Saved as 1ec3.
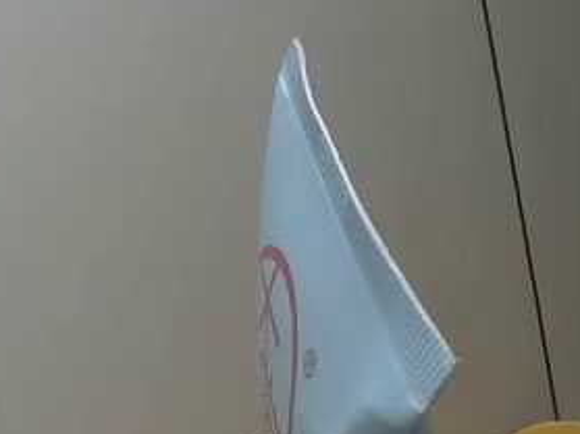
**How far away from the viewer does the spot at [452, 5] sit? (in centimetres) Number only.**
55.9

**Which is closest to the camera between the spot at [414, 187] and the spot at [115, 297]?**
spot at [115, 297]

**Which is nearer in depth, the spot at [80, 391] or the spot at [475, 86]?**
spot at [80, 391]

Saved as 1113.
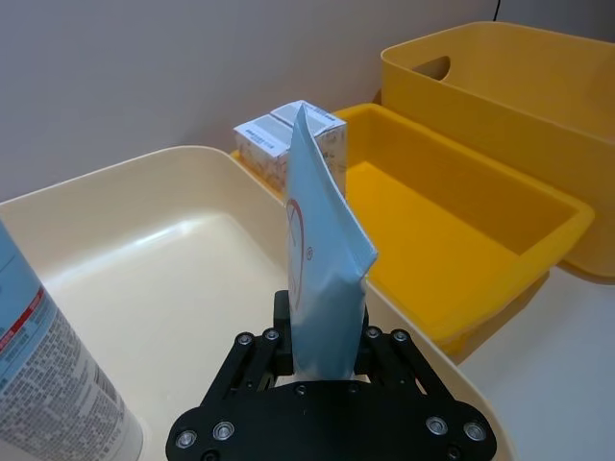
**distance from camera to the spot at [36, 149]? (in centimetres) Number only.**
28.3

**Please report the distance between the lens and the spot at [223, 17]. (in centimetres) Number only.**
30.4

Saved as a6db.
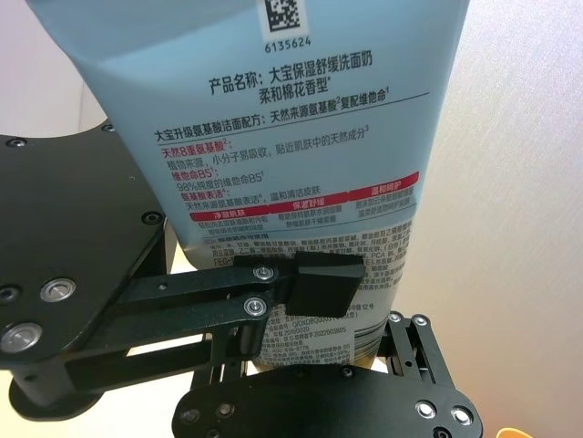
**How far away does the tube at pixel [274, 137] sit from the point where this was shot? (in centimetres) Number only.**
6.5

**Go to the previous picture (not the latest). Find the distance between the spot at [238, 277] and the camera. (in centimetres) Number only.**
32.6

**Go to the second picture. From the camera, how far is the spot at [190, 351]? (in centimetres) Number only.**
27.5

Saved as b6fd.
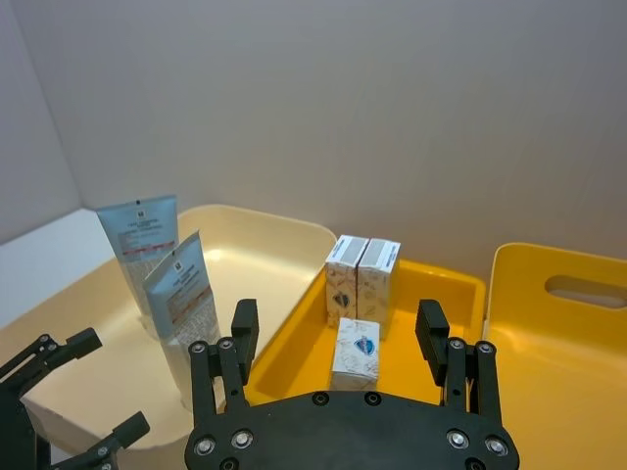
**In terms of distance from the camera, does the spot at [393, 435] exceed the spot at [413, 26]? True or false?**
False.

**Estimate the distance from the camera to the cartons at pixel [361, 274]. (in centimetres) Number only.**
41.1

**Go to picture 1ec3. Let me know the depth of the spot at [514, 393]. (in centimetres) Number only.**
60.3

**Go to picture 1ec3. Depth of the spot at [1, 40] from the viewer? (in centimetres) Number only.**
37.9

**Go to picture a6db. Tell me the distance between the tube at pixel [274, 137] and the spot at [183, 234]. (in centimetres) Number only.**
3.2

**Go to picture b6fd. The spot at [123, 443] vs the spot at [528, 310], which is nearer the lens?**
spot at [123, 443]

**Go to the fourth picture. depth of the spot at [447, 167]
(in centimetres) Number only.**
42.2

